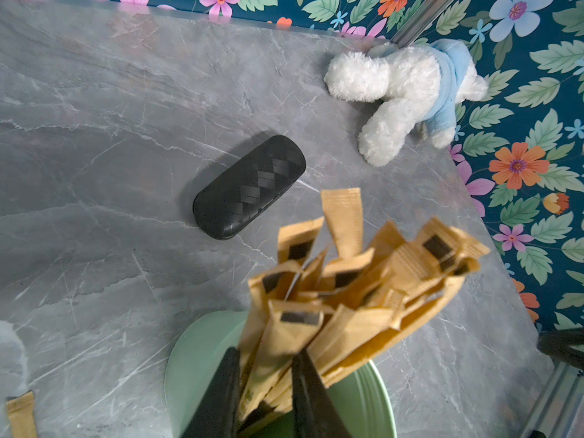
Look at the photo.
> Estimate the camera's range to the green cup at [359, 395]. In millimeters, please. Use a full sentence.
Along the camera's viewing axis, the green cup at [359, 395] is 136 mm out.
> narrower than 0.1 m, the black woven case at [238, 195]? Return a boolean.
True
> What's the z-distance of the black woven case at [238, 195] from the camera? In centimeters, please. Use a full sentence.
The black woven case at [238, 195] is at a depth of 26.3 cm.
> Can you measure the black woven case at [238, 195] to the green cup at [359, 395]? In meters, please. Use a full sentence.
From the black woven case at [238, 195] to the green cup at [359, 395] it is 0.189 m.
